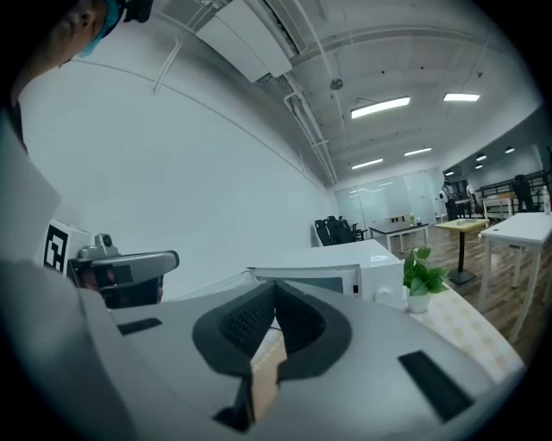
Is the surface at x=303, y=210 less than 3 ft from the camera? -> No
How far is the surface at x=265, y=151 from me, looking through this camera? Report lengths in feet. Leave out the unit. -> 4.7
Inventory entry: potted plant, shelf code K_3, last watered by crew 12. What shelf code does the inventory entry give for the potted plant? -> K_3
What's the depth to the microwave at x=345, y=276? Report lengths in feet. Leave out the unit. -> 0.9
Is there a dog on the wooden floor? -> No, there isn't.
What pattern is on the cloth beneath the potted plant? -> The cloth has a pale checked pattern.
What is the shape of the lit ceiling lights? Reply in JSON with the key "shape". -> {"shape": "long rectangle"}
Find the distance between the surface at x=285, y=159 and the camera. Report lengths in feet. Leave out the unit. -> 6.2
